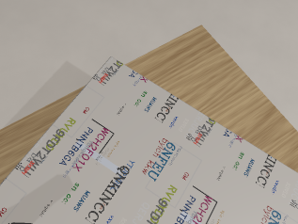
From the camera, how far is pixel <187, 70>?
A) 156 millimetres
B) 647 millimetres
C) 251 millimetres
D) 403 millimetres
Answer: D
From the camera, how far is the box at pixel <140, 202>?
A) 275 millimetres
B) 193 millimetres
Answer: A
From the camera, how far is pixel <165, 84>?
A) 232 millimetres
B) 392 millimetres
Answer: B
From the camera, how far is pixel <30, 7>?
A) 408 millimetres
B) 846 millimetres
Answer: A
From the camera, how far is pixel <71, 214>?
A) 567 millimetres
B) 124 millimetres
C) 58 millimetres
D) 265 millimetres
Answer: D
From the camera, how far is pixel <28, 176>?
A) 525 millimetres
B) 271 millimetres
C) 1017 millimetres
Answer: B
